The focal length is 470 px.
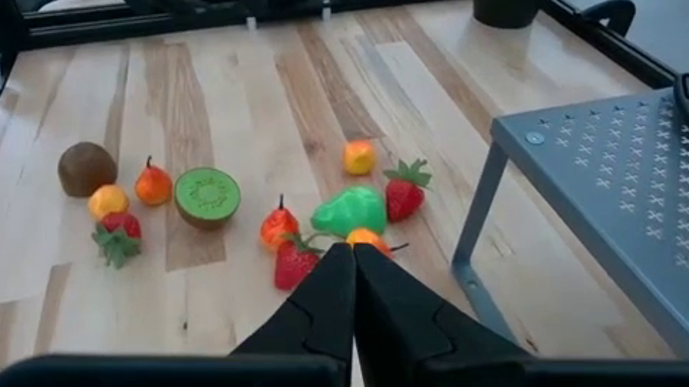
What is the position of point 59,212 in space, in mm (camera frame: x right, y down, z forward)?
(-245, 17, 382)

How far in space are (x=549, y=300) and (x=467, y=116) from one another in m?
0.221

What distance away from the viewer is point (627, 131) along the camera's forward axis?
26.1cm

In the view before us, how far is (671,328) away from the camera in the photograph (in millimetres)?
183

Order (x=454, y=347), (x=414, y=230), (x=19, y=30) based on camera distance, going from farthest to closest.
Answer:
(x=19, y=30)
(x=414, y=230)
(x=454, y=347)

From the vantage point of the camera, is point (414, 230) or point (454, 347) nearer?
point (454, 347)

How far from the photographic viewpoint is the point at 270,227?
1.152 feet

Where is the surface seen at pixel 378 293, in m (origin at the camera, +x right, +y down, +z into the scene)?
(0.005, 0.017, 0.079)

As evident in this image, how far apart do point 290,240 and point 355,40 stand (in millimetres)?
364

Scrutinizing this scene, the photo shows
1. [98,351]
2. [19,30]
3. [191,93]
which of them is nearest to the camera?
[98,351]

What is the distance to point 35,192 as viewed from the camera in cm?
39.8

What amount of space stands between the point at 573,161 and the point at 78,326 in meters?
0.326

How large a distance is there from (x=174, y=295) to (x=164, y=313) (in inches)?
0.57

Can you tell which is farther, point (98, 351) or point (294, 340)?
point (98, 351)

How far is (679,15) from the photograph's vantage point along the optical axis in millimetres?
2690

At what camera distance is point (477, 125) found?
48.8 cm

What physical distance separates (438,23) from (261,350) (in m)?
0.662

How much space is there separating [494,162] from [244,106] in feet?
0.989

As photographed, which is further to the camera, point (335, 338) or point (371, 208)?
point (371, 208)

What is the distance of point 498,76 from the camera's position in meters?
0.558

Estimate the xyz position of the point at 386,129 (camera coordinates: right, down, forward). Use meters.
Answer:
(0.042, -0.065, 0.480)

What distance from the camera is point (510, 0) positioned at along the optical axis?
2.016 ft

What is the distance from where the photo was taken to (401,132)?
477 mm
